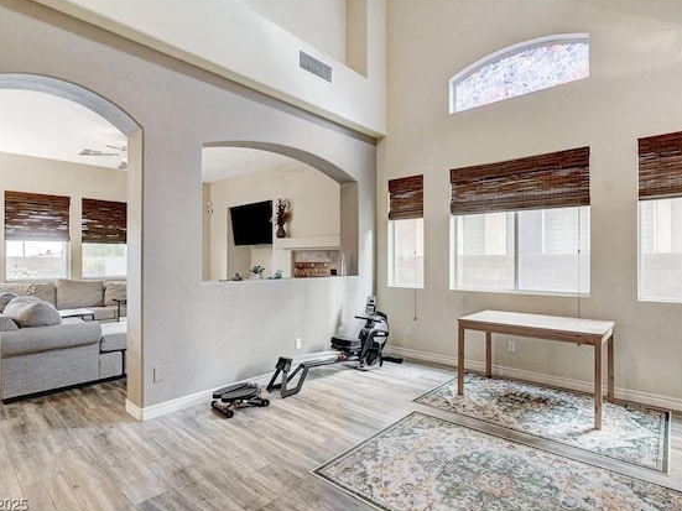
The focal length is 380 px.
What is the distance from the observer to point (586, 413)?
3.23m

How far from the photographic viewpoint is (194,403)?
3550 millimetres

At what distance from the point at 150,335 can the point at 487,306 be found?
3519 mm

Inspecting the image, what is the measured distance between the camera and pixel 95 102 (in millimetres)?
3075

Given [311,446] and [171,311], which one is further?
[171,311]

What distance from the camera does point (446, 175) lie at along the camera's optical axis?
4.82 metres

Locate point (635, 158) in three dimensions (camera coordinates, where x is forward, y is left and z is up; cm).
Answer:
(349, -275, 90)

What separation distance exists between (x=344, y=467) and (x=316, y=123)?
12.3 ft

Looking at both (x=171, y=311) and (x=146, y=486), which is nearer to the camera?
(x=146, y=486)

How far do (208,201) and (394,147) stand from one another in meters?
6.08

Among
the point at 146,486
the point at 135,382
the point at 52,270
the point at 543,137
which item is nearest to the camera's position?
the point at 146,486

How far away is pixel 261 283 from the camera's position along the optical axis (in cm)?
417

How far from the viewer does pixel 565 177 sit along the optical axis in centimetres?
391

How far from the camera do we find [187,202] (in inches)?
139

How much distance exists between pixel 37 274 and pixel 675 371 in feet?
31.3

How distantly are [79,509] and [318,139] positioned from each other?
157 inches

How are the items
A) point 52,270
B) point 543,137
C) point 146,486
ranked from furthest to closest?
point 52,270 > point 543,137 > point 146,486

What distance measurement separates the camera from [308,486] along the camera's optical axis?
2.27m

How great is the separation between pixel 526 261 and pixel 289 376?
2.90m

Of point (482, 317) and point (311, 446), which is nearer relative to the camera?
point (311, 446)

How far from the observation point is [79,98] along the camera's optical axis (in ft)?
10.1

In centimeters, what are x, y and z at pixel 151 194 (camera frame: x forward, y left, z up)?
(328, 159, 51)

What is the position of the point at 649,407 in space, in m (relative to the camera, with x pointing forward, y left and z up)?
(3.35, -2.77, -1.37)
